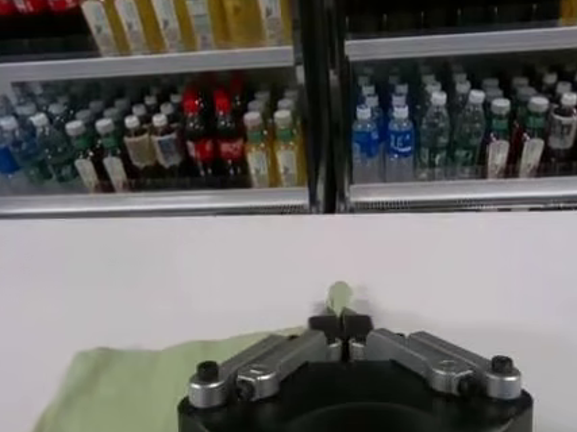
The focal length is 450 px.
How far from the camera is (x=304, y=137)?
3.232 feet

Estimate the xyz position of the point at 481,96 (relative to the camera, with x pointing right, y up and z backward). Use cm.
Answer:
(41.4, 25.6, -92.8)

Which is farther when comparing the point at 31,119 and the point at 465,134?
the point at 31,119

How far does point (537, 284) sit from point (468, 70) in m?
1.000

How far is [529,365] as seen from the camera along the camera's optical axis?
0.189 m

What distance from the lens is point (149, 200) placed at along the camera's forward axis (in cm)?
110.5

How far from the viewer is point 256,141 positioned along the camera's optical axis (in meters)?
1.055

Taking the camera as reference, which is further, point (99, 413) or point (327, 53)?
point (327, 53)

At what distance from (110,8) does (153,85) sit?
0.302m

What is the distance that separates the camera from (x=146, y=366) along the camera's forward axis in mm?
237

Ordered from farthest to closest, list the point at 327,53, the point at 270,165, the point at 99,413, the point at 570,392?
1. the point at 270,165
2. the point at 327,53
3. the point at 99,413
4. the point at 570,392

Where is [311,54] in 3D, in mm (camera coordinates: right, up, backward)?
(45, 304, -850)

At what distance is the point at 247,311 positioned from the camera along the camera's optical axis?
0.238 m

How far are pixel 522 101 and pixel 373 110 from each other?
1.077 feet

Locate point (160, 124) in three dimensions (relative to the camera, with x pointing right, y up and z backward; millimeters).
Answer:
(-292, 209, -1065)

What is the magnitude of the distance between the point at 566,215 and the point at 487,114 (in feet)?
2.573

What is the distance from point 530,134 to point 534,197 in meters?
0.141

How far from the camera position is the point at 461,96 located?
3.165 feet

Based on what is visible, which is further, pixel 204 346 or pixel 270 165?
pixel 270 165

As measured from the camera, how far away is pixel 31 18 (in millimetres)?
987

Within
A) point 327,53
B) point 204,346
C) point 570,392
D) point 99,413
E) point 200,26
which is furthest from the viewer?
point 200,26

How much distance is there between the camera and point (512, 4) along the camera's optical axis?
846 millimetres

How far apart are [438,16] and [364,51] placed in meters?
0.166
